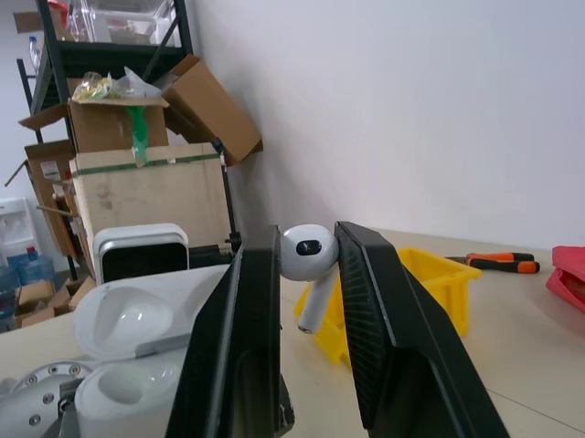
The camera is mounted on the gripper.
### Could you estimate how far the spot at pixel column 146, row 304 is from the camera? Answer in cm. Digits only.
12.2

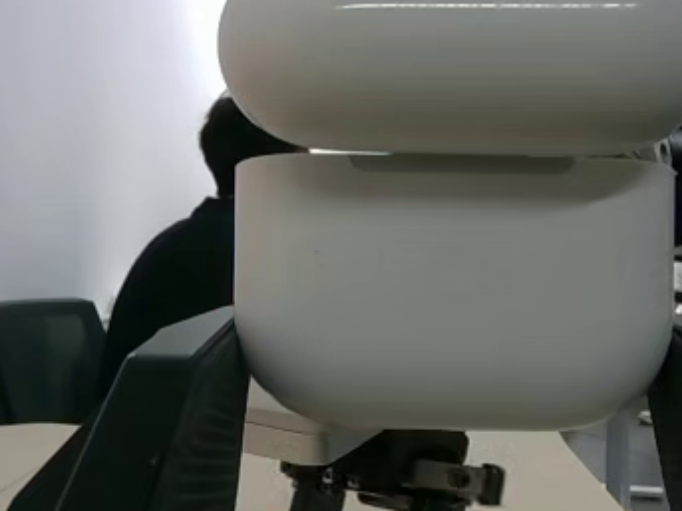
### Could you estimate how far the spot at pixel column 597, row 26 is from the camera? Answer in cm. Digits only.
7.2

